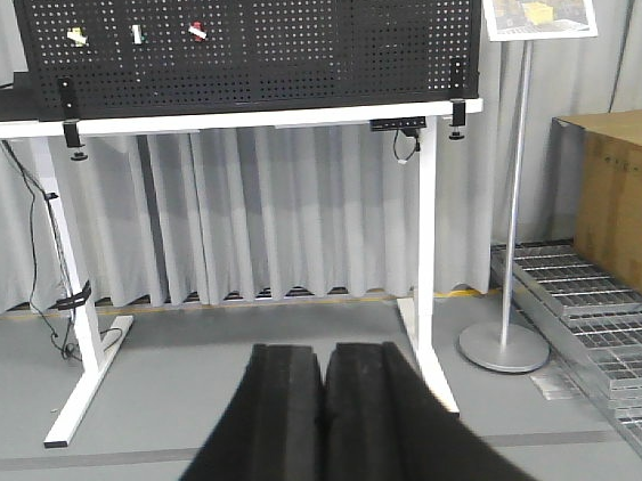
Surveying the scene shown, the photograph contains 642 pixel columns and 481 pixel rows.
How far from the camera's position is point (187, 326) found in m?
2.079

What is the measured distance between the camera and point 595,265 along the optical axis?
1.964m

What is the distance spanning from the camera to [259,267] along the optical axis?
7.202 ft

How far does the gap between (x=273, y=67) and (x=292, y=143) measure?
75.0cm

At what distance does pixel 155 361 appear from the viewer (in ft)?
6.151

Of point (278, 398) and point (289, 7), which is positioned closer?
point (278, 398)

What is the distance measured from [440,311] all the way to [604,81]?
104.9cm

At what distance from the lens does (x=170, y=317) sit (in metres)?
2.149

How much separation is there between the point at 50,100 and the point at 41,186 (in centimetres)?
37.6

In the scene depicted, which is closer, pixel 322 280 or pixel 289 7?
pixel 289 7

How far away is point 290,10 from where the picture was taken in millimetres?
1210

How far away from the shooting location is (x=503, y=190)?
2.208 meters

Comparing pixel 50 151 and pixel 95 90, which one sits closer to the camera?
pixel 95 90

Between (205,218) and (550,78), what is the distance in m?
1.370

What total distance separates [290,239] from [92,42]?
1095mm

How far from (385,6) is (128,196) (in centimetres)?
124.9

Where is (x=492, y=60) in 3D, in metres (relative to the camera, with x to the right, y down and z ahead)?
(0.568, -0.598, 1.883)

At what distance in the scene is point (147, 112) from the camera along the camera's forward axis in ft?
4.183

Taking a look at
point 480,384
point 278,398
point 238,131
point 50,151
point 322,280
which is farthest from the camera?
point 322,280

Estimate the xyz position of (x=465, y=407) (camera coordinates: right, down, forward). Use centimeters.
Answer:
(40.5, 46.8, 159.3)

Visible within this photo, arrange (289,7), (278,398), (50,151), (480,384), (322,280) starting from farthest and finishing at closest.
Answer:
(322,280)
(480,384)
(50,151)
(289,7)
(278,398)

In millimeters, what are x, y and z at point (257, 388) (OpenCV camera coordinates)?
(-11, 25, 94)

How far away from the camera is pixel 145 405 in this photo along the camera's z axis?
1.666m
